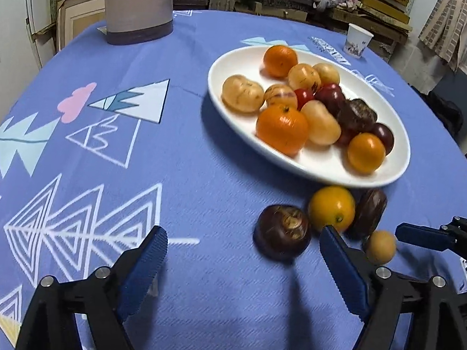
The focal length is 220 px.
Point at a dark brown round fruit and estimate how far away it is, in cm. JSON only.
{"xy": [281, 234], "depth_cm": 13.6}
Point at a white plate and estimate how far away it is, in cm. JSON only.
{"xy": [396, 162], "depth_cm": 20.1}
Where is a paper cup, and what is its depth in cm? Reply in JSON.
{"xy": [358, 38], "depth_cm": 43.4}
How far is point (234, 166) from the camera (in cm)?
19.1
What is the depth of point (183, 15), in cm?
46.8
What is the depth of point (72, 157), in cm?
16.7
